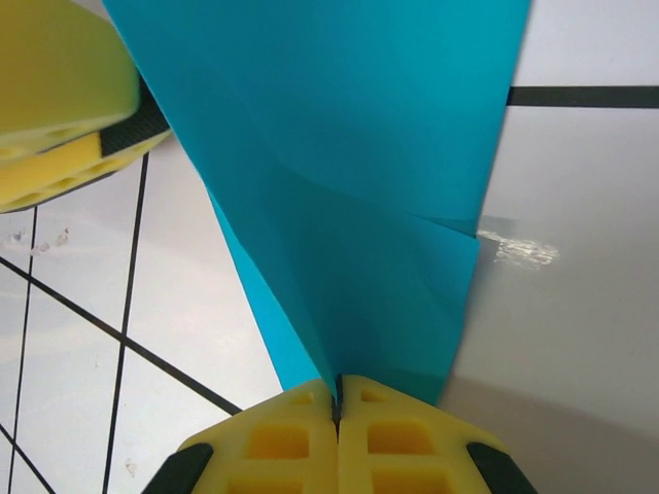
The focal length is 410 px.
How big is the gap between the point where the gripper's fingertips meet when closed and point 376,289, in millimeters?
27

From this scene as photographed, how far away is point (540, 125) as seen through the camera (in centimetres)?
8.1

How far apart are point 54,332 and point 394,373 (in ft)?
0.635

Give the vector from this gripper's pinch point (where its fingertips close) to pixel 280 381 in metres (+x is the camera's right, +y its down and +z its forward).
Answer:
(-0.016, 0.004, 0.026)

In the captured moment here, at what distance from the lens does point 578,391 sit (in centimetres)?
7.8

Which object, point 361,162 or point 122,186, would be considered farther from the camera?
point 122,186

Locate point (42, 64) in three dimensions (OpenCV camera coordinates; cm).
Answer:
(-5.1, -3.3, 7.2)

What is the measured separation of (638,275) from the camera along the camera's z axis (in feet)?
0.238

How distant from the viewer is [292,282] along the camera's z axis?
8.9 centimetres

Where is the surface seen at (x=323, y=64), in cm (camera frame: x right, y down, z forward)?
(-0.1, -4.5, 9.8)

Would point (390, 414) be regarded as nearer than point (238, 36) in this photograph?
Yes

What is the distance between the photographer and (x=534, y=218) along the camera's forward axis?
0.082 metres

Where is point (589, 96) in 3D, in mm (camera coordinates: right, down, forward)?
(50, -30, 77)

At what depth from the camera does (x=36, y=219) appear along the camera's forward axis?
0.219 metres

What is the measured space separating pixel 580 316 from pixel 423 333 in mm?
31

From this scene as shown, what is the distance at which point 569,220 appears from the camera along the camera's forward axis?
79 millimetres

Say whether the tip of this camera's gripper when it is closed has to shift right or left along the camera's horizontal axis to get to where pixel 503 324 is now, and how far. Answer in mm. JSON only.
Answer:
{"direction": "right", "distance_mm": 35}

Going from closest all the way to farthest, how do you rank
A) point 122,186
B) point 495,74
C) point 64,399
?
1. point 495,74
2. point 122,186
3. point 64,399

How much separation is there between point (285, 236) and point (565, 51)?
67 mm

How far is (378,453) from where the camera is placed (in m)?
0.071

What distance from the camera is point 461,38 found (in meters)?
0.088

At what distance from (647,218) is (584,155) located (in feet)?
0.051

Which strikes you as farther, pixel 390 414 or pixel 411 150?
pixel 411 150

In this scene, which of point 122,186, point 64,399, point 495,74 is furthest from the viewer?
point 64,399

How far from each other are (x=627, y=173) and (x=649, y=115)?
10mm

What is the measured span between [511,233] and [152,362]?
0.138 meters

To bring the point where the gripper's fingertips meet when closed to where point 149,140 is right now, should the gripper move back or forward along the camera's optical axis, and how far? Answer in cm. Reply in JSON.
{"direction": "forward", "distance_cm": 1.8}
